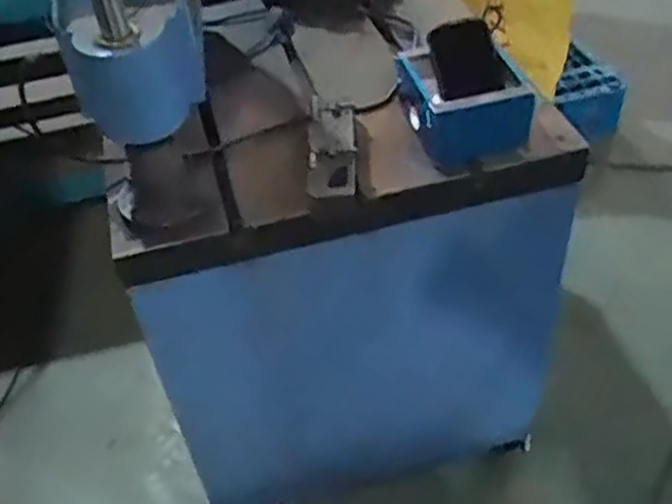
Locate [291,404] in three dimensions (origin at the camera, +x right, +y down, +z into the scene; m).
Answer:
(-0.079, 0.267, 1.322)

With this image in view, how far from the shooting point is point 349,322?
1.207 m

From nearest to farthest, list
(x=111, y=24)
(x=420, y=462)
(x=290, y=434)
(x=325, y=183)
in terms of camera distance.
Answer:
(x=111, y=24) < (x=325, y=183) < (x=290, y=434) < (x=420, y=462)

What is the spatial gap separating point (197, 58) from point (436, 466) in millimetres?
995

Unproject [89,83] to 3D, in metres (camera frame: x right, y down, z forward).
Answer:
(-0.265, -0.181, 0.797)

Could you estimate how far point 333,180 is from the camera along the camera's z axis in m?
0.871

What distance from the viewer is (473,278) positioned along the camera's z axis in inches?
48.80

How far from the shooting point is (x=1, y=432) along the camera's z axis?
1563mm

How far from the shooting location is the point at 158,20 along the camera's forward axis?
29.92 inches

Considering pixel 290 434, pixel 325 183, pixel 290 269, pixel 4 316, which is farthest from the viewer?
pixel 4 316

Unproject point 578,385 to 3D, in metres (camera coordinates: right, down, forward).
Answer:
(0.460, 0.254, 1.454)

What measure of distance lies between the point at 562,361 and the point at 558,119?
1.960 ft

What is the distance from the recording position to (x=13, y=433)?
1.560 m

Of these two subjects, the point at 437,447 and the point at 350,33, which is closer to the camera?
the point at 350,33

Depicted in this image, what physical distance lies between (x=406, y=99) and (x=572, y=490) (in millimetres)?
944

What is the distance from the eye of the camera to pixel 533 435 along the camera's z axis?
1.503 metres

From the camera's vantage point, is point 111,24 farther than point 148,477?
No

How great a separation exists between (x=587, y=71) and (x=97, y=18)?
5.884ft

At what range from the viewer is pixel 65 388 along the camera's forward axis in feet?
5.233

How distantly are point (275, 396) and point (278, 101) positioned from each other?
513 mm

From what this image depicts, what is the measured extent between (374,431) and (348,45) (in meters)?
0.690

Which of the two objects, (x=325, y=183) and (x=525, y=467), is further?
(x=525, y=467)

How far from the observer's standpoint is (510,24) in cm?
212.5
